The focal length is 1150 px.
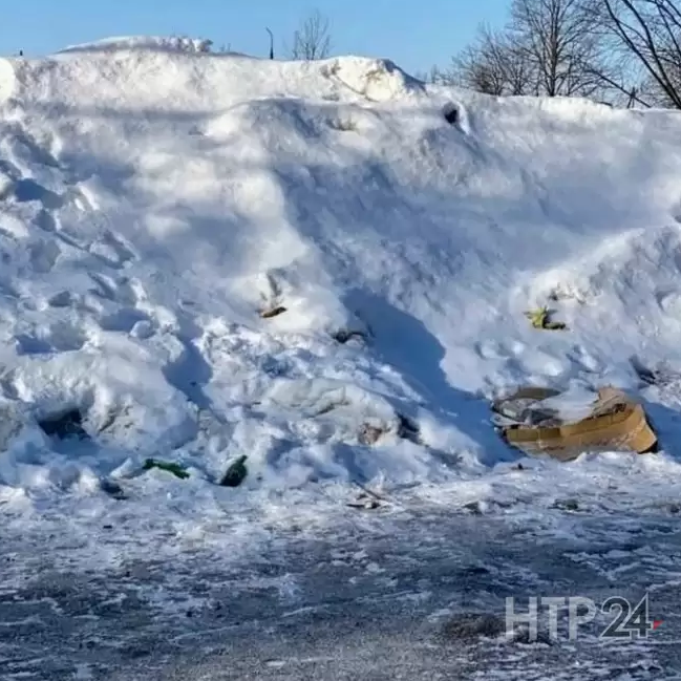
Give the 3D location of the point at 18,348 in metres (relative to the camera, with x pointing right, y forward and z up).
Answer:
(-2.13, 7.61, -0.06)

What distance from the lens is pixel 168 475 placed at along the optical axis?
661cm

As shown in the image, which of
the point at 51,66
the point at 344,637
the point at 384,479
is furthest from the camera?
the point at 51,66

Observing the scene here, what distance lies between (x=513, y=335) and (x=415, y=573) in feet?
13.4

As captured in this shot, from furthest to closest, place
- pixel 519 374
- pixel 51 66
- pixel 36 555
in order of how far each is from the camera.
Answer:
pixel 51 66, pixel 519 374, pixel 36 555

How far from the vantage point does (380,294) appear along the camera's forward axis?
9227 millimetres

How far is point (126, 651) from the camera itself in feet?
14.2

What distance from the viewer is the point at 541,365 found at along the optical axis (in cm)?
860

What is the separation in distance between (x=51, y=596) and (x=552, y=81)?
32847 millimetres

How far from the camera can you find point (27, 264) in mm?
8775

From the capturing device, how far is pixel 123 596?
4.90 metres

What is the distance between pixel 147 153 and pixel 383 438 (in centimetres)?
421

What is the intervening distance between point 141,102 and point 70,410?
437 cm

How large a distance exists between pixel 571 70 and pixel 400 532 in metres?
22.9

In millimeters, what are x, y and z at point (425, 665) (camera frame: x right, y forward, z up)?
(306, 4154, -1169)

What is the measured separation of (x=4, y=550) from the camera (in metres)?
5.49

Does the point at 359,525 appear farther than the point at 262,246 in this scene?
No

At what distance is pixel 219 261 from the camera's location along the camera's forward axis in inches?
365

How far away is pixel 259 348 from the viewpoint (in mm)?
8208

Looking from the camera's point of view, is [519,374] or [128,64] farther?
[128,64]

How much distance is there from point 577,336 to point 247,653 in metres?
5.39

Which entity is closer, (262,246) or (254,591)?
(254,591)

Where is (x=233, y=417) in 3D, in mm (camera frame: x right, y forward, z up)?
(-678, 7315, -486)
